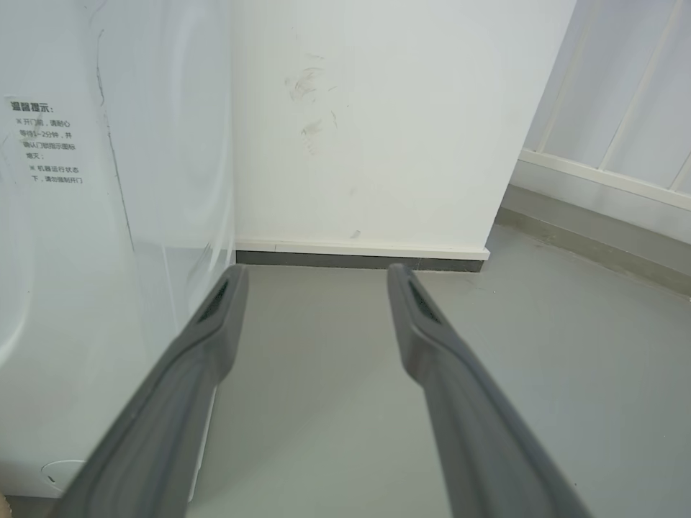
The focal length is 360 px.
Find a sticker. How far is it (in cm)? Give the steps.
Pixel: (44, 128)
Opposite edges: (37, 100), (54, 183)
Size in the image = √((54 - 37)² + (183 - 100)²) = 85 px
Actual size ≈ 4.8 cm
Distance from the camera = focal length × actual size / size in the image = 360 × 4.8 / 85 = 20.3 cm
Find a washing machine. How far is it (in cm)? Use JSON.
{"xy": [44, 234], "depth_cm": 23.5}
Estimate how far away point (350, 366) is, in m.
0.719
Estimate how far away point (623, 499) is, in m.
0.523
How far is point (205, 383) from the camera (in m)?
0.079
